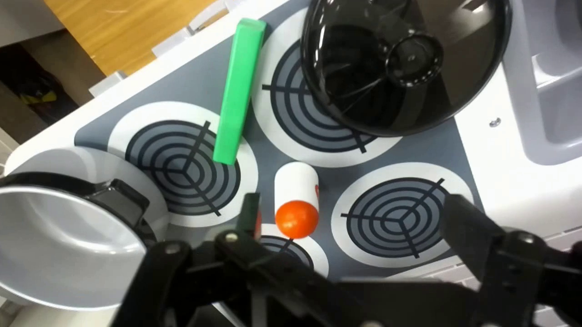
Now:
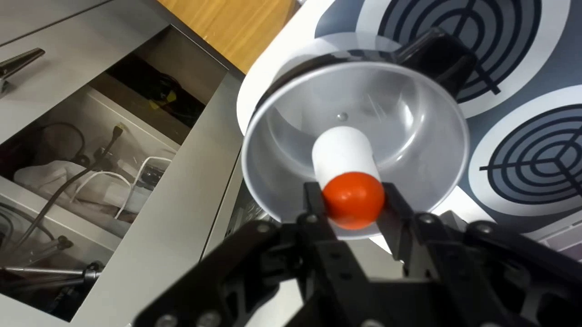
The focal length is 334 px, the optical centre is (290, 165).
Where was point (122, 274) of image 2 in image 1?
out of view
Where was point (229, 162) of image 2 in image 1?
hidden
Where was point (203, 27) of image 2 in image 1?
[93, 47]
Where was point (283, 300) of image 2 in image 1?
out of view
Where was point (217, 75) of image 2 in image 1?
hidden
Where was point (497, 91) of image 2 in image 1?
[218, 214]
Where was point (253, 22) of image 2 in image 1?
[144, 59]
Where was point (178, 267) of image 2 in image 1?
out of view
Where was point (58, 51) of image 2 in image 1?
out of view
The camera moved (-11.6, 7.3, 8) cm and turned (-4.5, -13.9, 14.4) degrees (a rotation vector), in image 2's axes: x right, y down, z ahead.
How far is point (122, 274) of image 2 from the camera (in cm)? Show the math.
In image 1: out of view, so can't triangulate
Depth ≈ 43.3 cm
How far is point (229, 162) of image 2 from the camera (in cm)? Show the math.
In image 1: hidden, so can't triangulate
Depth ≈ 71.4 cm
